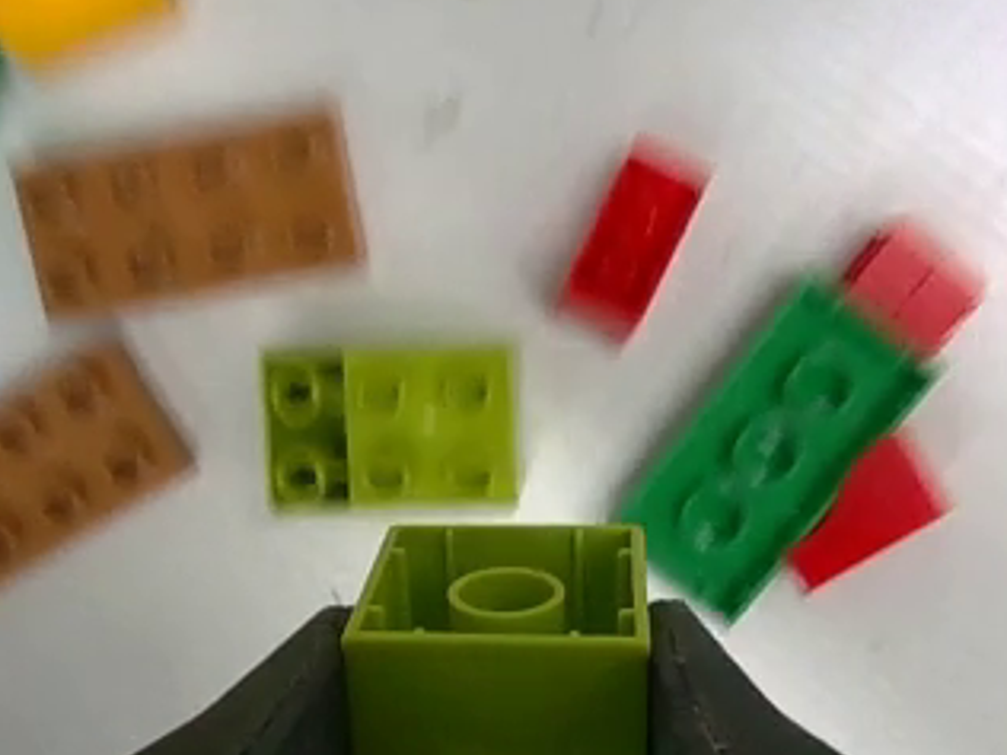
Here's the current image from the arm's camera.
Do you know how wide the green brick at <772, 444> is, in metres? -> 0.032
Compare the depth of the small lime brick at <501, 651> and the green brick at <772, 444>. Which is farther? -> green brick
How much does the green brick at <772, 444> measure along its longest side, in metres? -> 0.064
